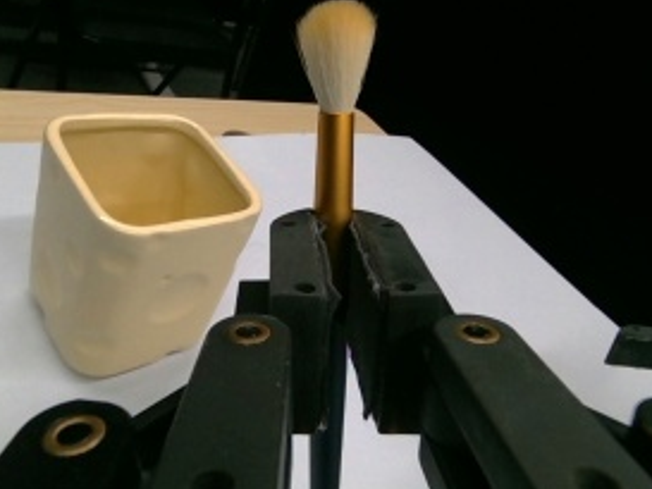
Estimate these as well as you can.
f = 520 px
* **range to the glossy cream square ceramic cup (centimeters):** 29.1
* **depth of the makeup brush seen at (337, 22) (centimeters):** 9.0
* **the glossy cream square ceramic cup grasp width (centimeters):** 10.4
